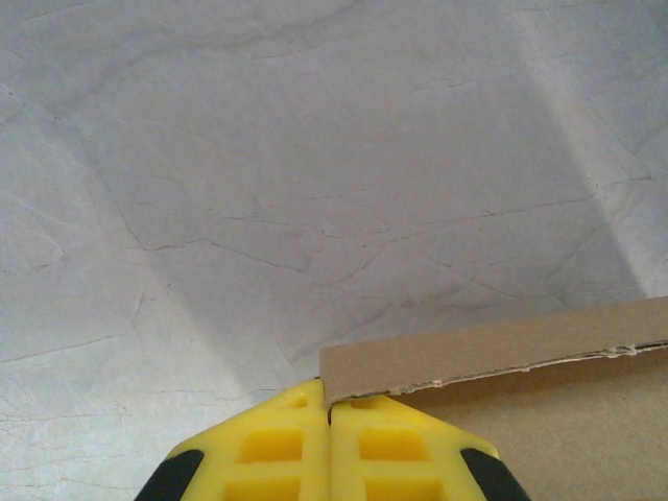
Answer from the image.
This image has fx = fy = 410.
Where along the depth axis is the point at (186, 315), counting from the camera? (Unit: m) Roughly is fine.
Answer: roughly 0.23 meters
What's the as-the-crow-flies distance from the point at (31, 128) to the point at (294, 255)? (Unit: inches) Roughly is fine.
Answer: roughly 7 inches
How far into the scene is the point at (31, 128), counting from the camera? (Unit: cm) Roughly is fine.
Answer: roughly 24 centimeters
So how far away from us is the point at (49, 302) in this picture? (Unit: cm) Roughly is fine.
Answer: roughly 23 centimeters
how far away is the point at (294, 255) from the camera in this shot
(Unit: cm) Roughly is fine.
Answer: roughly 23 centimeters
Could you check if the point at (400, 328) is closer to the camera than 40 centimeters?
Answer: yes
